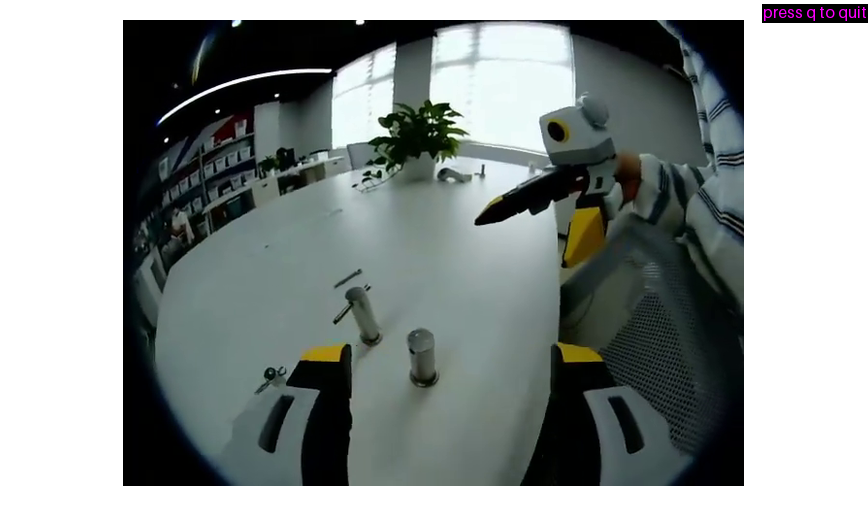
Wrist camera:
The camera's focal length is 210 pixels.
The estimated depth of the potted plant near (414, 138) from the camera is 73.1 centimeters.
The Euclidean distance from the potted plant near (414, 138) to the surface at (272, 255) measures 67.4 centimeters.
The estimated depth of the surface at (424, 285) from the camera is 28.4 centimeters.
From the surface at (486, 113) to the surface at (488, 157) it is 56.5 centimeters.
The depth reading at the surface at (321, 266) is 30.6 centimeters.
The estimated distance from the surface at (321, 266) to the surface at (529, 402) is 35.6 centimeters.
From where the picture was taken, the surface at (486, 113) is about 197.0 centimeters away.
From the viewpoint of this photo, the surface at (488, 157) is 219.7 centimeters away.
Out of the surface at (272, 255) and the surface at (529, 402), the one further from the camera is the surface at (272, 255).
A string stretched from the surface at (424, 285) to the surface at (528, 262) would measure 18.8 centimeters.
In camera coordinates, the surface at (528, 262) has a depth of 34.4 centimeters.
